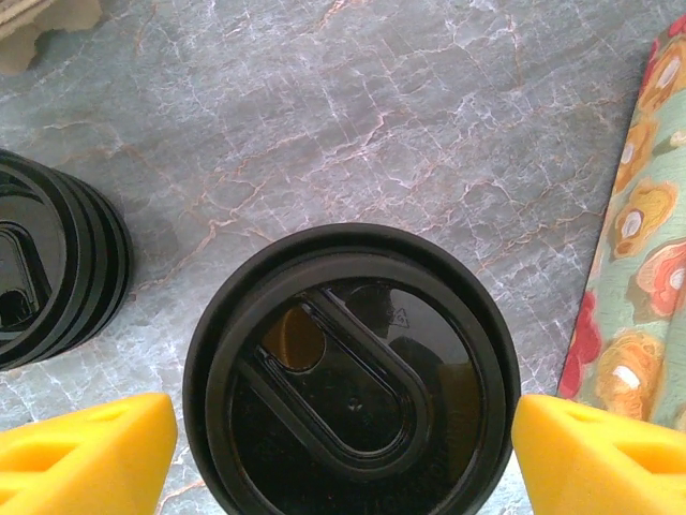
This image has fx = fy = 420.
- the surface at (239, 487)/the surface at (556, 327) closer to camera: The surface at (239, 487).
- sensor-to-surface at (71, 424) distance: 75 millimeters.
- the surface at (130, 437)/the surface at (491, 453) closer to camera: The surface at (130, 437).
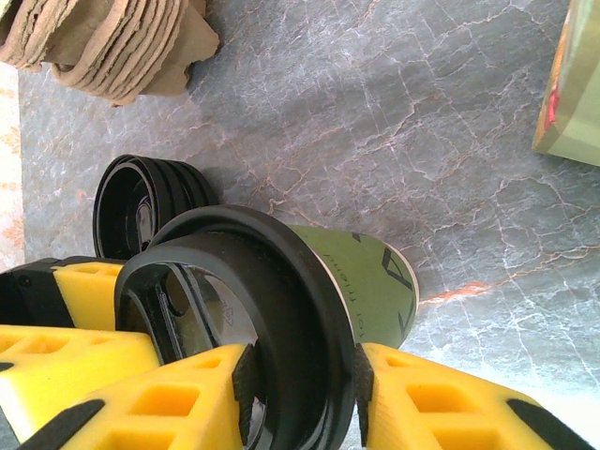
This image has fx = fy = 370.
- the surface at (123, 252)/the surface at (370, 357) closer to camera: The surface at (370, 357).
- sensor-to-surface at (274, 67) distance: 241 millimeters.
- the surface at (355, 77)/the surface at (86, 201) closer to camera: The surface at (355, 77).
